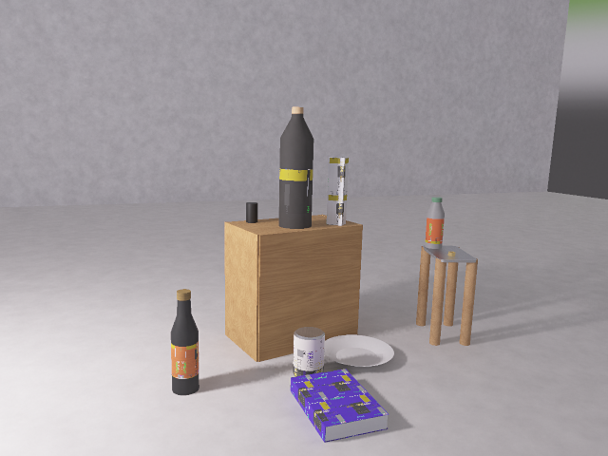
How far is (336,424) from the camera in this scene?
3.044ft

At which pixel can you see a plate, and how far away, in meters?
(357, 351), 1.316 meters

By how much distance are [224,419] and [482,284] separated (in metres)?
1.323

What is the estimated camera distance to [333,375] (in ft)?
3.661

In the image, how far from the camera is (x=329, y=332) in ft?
4.442

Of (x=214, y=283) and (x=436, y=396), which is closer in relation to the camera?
(x=436, y=396)

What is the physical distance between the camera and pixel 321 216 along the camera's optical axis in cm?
149.1

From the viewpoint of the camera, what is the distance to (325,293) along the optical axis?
1323mm

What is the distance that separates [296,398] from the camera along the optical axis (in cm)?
106.7

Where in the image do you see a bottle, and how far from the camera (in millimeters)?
(184, 348), 1058 millimeters

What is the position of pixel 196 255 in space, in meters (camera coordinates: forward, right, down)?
(2.326, -0.514, 0.129)

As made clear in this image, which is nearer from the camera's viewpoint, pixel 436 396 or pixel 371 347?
pixel 436 396

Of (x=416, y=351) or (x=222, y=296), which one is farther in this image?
(x=222, y=296)

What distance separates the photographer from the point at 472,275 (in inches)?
52.70

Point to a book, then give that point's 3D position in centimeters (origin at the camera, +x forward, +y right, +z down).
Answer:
(338, 405), at (99.4, 7.1, 36.1)

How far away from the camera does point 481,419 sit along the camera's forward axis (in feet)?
3.330

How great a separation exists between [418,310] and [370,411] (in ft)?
1.943

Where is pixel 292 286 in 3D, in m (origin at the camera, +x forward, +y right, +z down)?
(1.261, -0.031, 0.151)

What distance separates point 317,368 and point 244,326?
0.245 meters

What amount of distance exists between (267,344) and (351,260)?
0.324 meters
